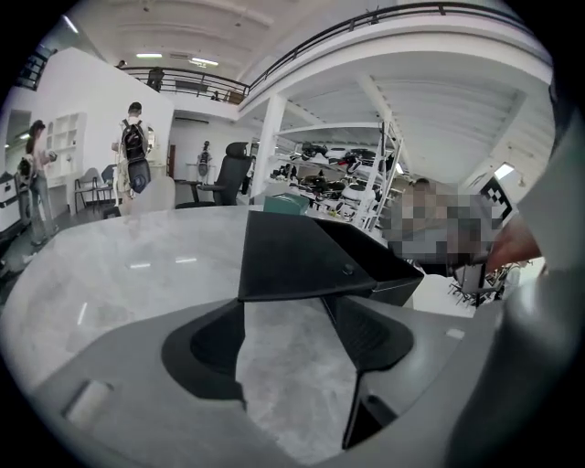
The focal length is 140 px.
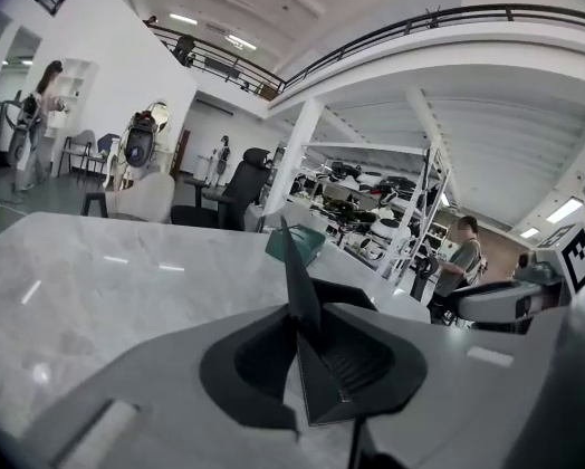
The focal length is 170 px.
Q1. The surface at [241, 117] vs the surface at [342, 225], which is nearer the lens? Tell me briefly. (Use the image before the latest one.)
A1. The surface at [342, 225] is in front.

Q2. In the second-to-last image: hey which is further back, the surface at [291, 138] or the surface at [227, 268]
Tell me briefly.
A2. The farther one is the surface at [291, 138].

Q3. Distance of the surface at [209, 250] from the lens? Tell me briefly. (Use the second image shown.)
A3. Maybe 0.44 meters.

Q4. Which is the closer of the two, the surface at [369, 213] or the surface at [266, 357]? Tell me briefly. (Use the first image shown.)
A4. I'd say the surface at [266, 357].

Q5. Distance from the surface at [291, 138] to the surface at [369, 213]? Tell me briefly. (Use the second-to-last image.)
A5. Just about 1.92 meters.

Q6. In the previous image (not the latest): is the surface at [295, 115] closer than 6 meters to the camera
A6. yep

